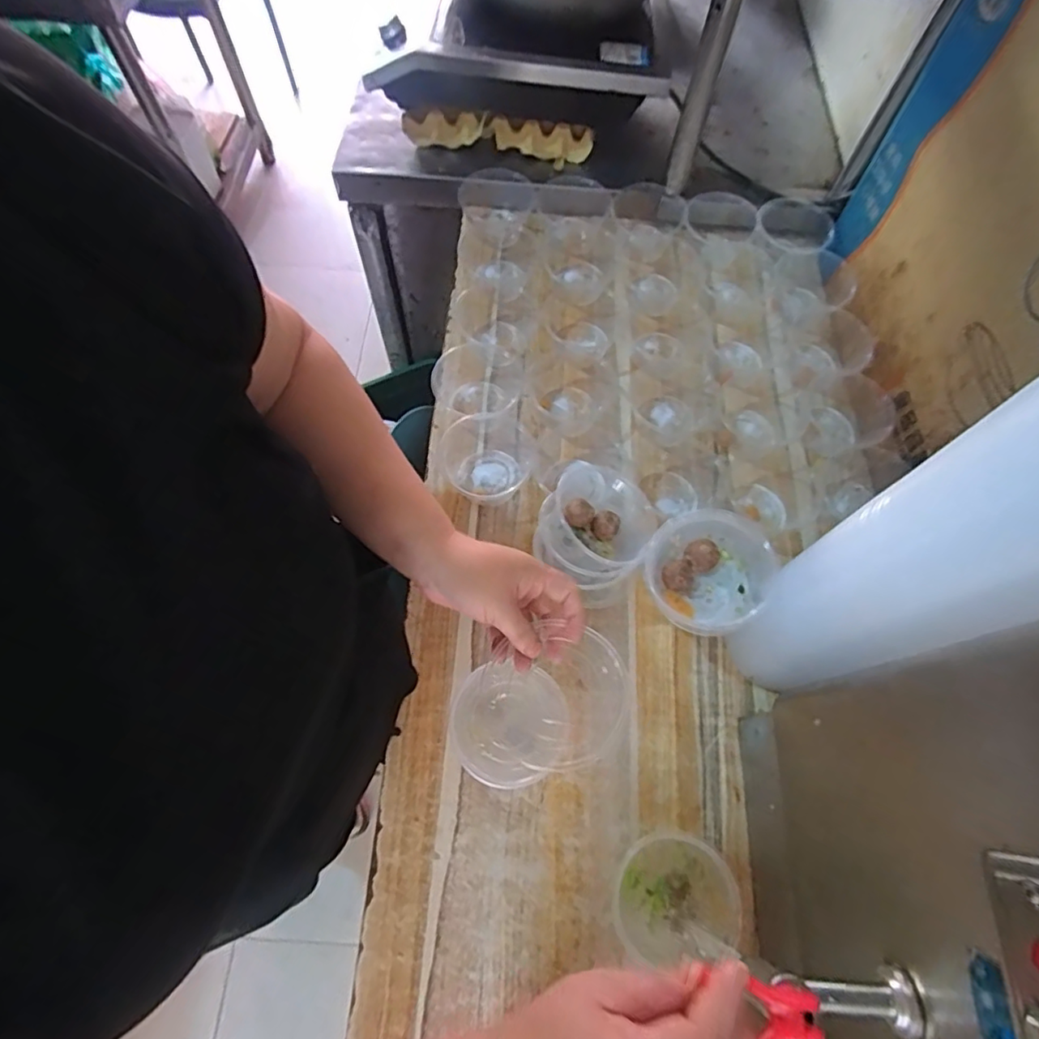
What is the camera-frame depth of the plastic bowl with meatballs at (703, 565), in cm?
53.4
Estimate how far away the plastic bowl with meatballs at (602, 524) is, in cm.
56.8
